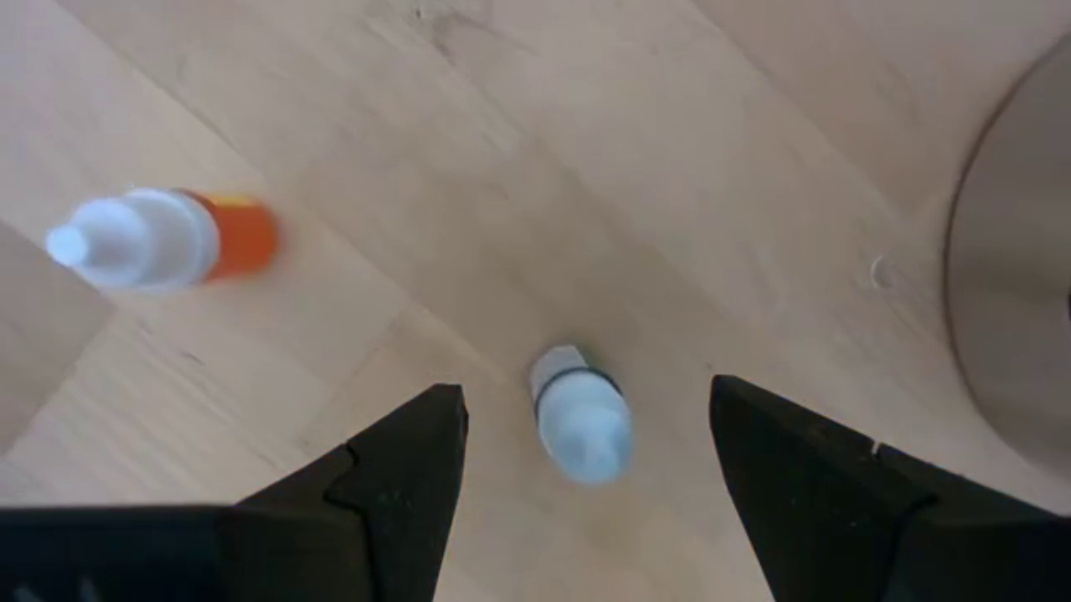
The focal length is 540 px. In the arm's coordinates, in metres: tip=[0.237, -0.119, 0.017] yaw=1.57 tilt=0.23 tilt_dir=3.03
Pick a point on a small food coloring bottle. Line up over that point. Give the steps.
Small food coloring bottle: pixel (579, 415)
Spot straight below the gripper: (589, 395)
Offset right in the image ~ -0.004 m
Offset up in the image ~ 0.002 m
Image right, in the arm's axes = (cos(yaw), sin(yaw)) = (cos(1.57), sin(1.57)) = (0.001, 1.000)
Image up, in the arm's axes = (-sin(yaw), cos(yaw)) = (-1.000, 0.001)
Move = offset right * image right + offset up * image up = -0.004 * (0.001, 1.000) + 0.002 * (-1.000, 0.001) = (-0.002, -0.004) m
Goal = tip + move = (0.237, -0.119) + (-0.002, -0.004) = (0.235, -0.123) m
Length of the move = sqrt((-0.002)**2 + (-0.004)**2) = 0.004 m
Lined up before moving (within 0.02 m)? 0.004 < 0.02, so yes
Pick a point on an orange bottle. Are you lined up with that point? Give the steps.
Orange bottle: pixel (154, 238)
Spot straight below the gripper: (589, 395)
Offset right in the image ~ -0.073 m
Offset up in the image ~ 0.032 m
Image right, in the arm's axes = (cos(yaw), sin(yaw)) = (cos(1.57), sin(1.57)) = (0.001, 1.000)
Image up, in the arm's axes = (-sin(yaw), cos(yaw)) = (-1.000, 0.001)
Move = offset right * image right + offset up * image up = -0.073 * (0.001, 1.000) + 0.032 * (-1.000, 0.001) = (-0.032, -0.073) m
Goal = tip + move = (0.237, -0.119) + (-0.032, -0.073) = (0.205, -0.192) m
Length of the move = sqrt((-0.032)**2 + (-0.073)**2) = 0.080 m
Lined up (within 0.02 m)? 0.080 >= 0.02, so no
